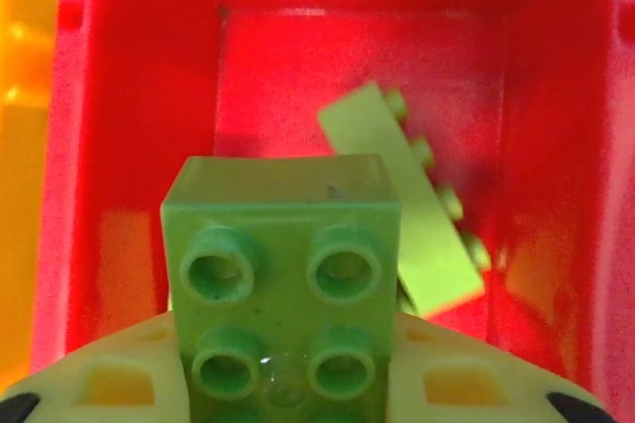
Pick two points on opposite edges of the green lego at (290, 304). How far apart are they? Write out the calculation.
Real size ≈ 3.0 cm
Edges: (174, 304), (394, 304)
Apparent size = 394 − 174 = 220 px
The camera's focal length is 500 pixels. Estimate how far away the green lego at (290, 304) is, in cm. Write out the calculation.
Depth = focal length × real size / apparent size = 500 × 3.0 / 220 = 6.8 cm
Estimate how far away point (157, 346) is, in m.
0.076
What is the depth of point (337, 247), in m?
0.061
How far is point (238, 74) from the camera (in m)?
0.178
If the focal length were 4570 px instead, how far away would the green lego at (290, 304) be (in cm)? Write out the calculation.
Depth = focal length × real size / apparent size = 4570 × 3.0 / 220 = 62.3 cm
